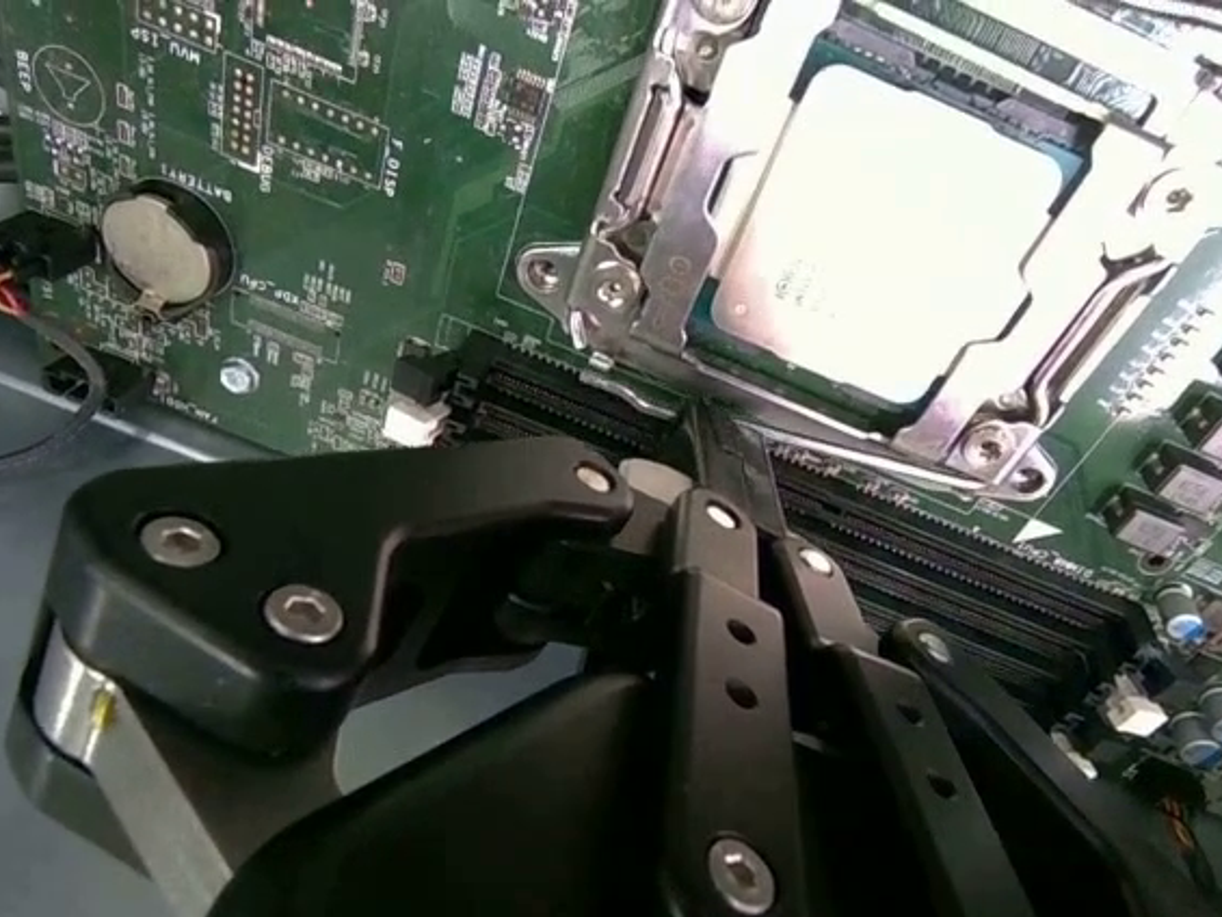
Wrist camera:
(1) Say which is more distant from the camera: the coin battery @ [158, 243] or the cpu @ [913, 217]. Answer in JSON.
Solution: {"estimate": "coin battery"}
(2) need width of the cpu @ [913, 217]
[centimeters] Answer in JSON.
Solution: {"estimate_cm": 4.4}
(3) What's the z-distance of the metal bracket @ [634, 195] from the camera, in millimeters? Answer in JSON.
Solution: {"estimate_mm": 132}
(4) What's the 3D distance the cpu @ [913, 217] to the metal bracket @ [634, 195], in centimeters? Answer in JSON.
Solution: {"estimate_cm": 4.2}
